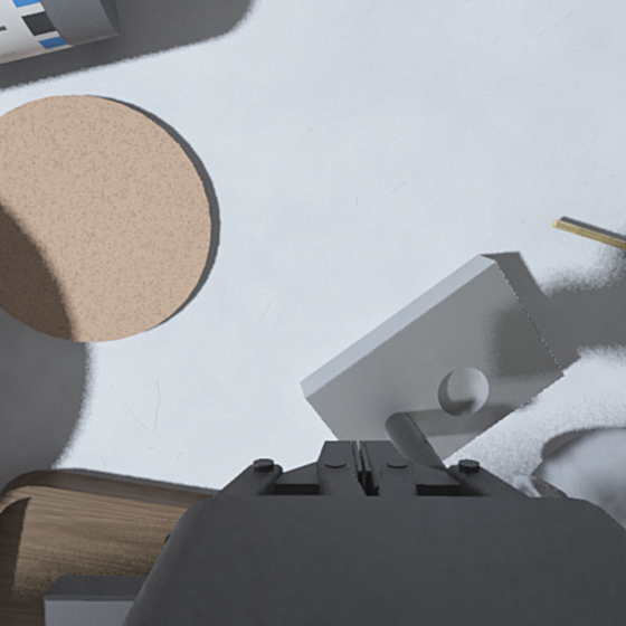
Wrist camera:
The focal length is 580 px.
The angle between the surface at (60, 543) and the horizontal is 0°.
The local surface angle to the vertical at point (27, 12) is 40°.
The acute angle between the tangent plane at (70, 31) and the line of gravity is 17°.
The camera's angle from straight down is 17°.
